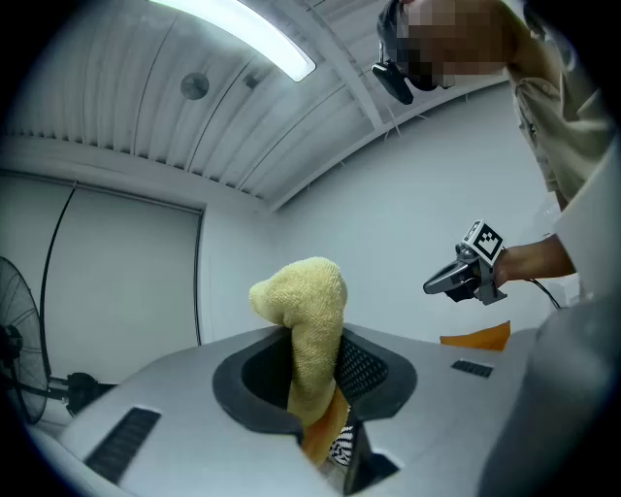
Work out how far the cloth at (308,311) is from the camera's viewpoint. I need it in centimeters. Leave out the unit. 8
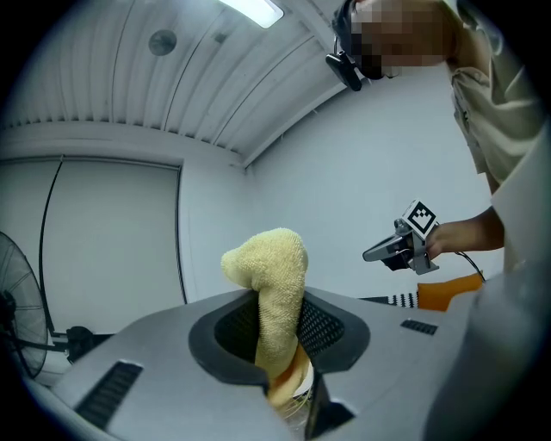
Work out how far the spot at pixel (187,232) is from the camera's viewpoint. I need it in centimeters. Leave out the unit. 129
